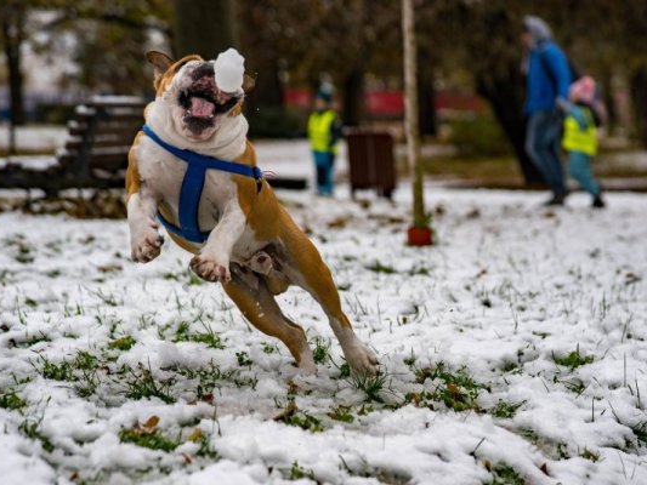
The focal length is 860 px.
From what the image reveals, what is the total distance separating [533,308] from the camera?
559cm

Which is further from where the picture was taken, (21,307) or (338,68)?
(338,68)

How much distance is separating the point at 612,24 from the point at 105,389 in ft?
47.3

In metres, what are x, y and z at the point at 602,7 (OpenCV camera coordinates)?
(4.96, -4.17, 15.41)

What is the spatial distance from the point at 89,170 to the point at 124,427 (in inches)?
257

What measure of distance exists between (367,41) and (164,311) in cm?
1349

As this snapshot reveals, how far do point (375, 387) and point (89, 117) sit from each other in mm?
6365

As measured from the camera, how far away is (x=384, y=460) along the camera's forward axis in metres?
3.24

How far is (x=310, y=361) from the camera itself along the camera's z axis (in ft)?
13.8

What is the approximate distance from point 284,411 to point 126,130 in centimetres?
684

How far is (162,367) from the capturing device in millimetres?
4198

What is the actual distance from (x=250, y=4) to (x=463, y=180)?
28.3 feet

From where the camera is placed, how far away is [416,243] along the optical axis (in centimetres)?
815

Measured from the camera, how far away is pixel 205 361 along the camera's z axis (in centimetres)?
429

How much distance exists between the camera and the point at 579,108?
11008 mm

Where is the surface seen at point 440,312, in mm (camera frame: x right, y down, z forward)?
(728, 436, 5408)

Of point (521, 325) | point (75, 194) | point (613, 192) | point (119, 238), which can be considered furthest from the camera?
point (613, 192)

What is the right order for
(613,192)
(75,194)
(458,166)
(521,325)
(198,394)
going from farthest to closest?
(458,166), (613,192), (75,194), (521,325), (198,394)

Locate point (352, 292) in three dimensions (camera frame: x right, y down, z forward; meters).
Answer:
(0.20, 0.35, 5.95)

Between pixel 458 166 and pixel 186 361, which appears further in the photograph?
pixel 458 166

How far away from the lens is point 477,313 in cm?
542

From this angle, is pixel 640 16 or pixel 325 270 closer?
pixel 325 270

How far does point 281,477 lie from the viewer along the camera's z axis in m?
3.06
